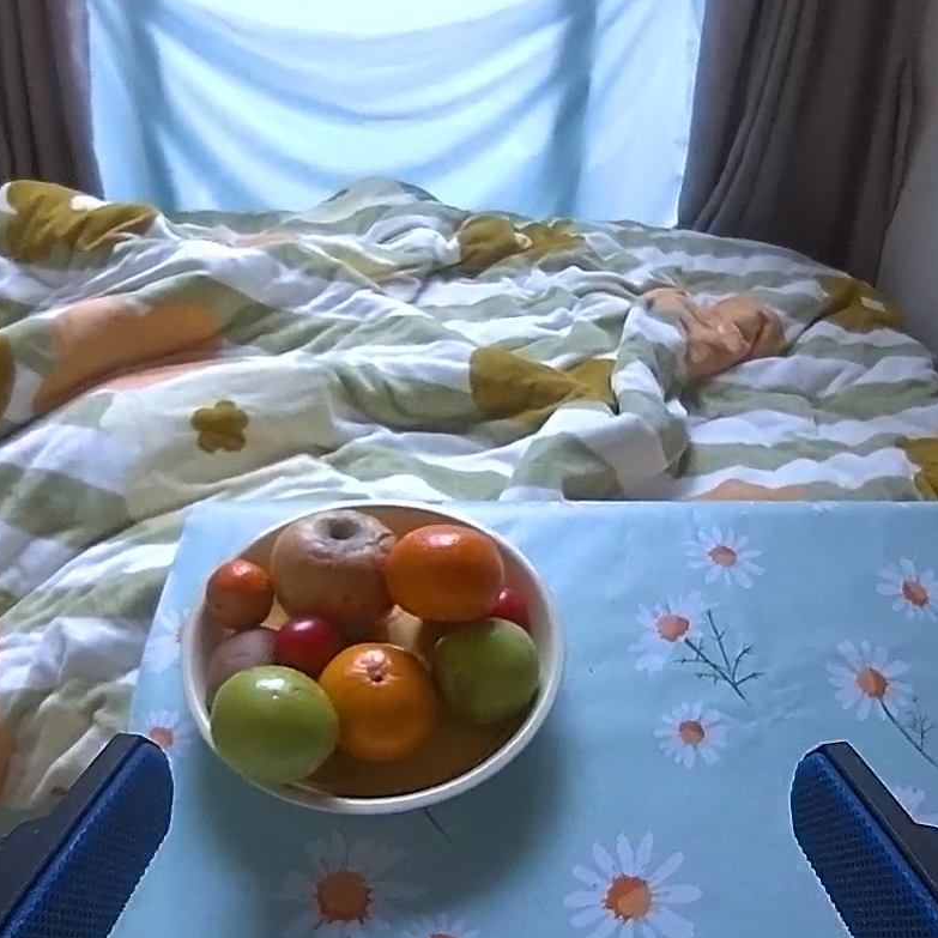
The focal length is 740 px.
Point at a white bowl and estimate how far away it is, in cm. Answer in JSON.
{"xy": [371, 800], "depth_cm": 31.1}
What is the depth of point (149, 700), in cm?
37.6
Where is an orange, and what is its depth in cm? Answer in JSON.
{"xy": [377, 701], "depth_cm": 32.8}
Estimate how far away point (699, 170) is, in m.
1.409
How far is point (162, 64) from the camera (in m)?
1.236
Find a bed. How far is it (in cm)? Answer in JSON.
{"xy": [12, 471], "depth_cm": 70.5}
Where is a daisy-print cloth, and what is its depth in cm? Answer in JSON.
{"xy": [731, 878], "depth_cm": 32.1}
